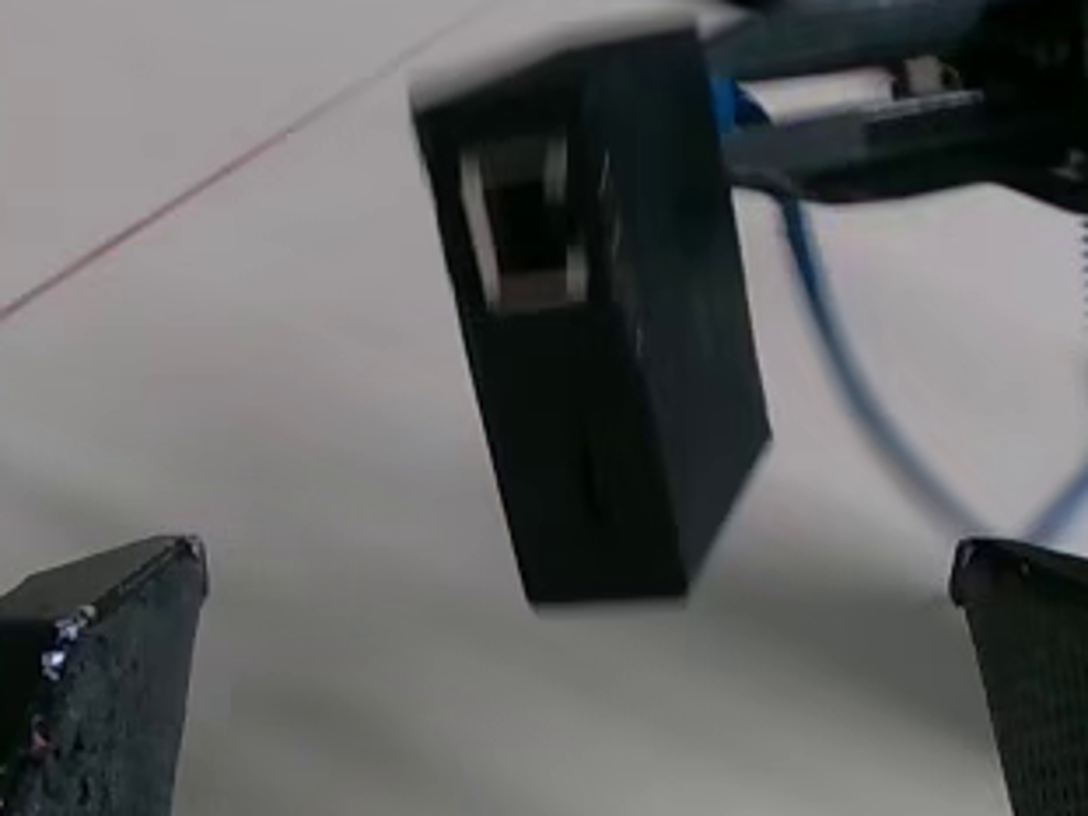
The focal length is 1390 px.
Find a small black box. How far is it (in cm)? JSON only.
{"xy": [575, 169], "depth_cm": 13.5}
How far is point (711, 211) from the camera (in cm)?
16.2
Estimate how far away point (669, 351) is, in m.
0.145
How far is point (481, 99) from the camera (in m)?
0.136
